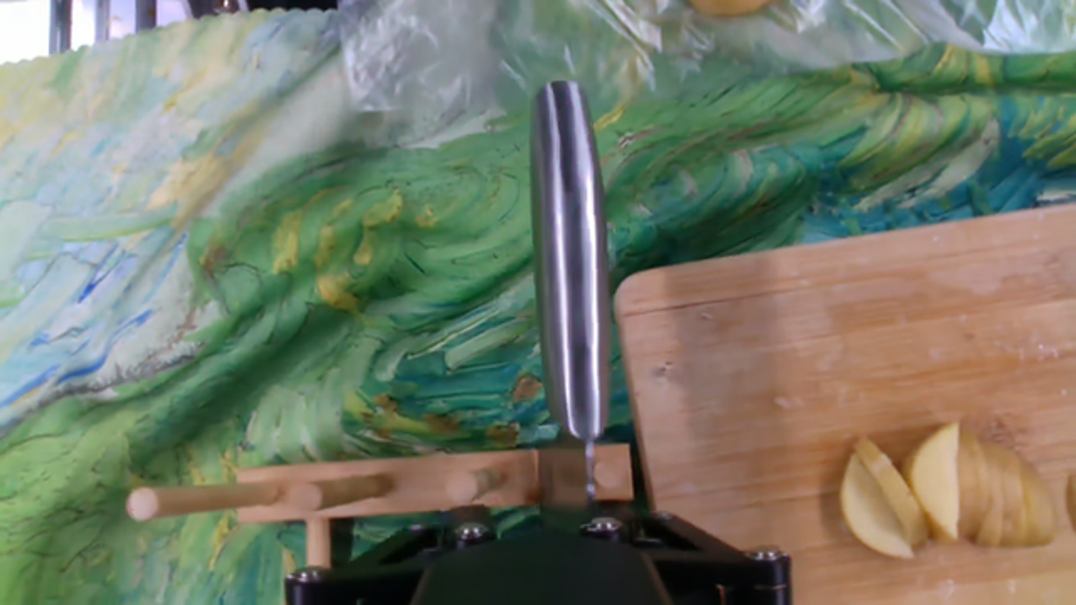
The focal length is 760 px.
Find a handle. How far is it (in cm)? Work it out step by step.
Location: (565, 170)
Edge pixels: (562, 82), (580, 440)
Apparent size = √((580 - 562)² + (440 - 82)²) = 358 px
Physical size ≈ 12.1 cm
Depth = focal length · physical size / apparent size = 760 · 12.1 / 358 = 25.7 cm
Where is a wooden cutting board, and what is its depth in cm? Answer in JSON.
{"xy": [804, 347], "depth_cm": 30.0}
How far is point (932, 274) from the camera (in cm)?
30.7
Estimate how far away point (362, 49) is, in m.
0.331
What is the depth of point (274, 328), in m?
0.325
